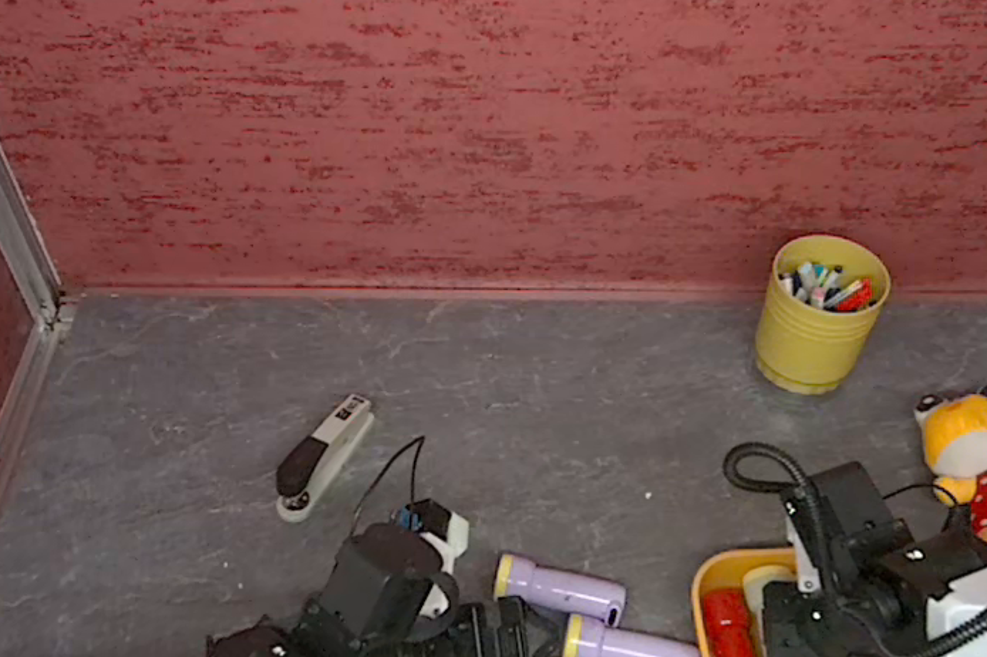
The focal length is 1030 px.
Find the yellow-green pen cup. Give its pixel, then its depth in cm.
(822, 300), 105.6 cm
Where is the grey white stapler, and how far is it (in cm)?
(344, 430), 105.9 cm
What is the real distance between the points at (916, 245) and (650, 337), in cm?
33.0
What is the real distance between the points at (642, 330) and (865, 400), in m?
0.260
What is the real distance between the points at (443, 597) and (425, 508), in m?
0.125
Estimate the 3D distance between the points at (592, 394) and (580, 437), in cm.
5.9
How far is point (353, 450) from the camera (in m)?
1.090
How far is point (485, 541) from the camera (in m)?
1.020
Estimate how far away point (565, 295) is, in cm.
125.8
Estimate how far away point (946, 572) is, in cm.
62.4
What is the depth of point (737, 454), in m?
0.744
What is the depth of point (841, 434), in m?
1.114
